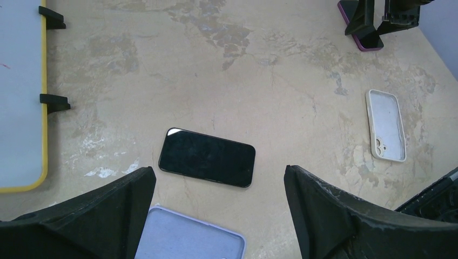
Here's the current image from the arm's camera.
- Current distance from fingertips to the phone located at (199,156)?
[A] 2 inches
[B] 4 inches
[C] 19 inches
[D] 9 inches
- D
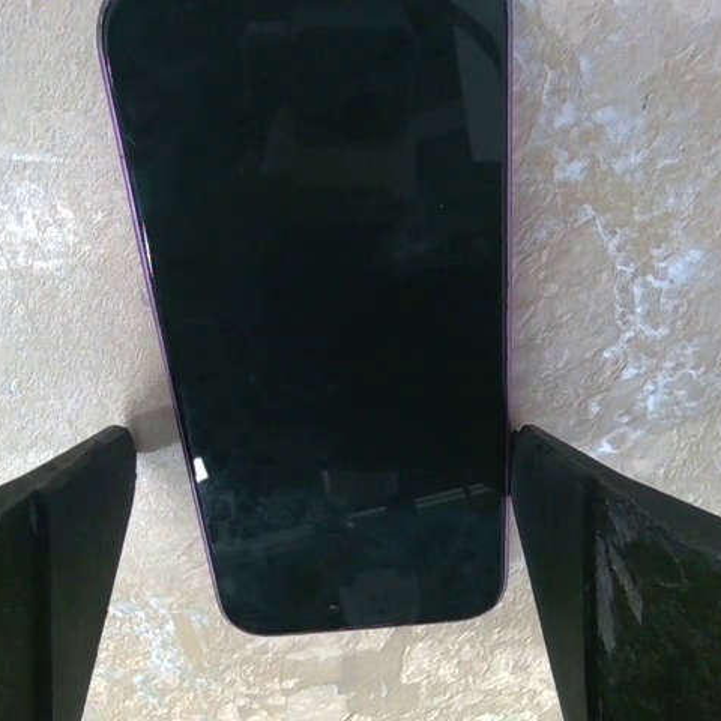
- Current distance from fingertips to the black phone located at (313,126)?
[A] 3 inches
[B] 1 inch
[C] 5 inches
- A
